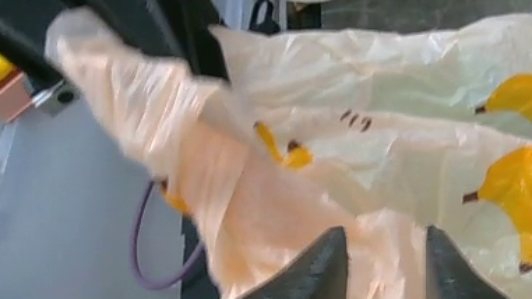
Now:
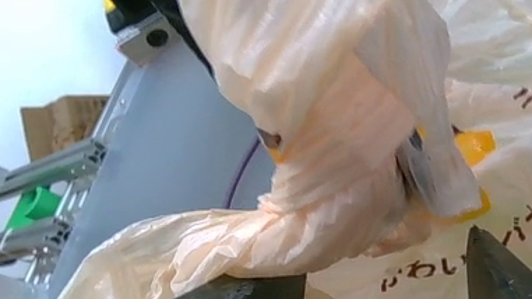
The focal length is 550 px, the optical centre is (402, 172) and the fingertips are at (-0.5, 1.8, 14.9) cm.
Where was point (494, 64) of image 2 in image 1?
[323, 93]
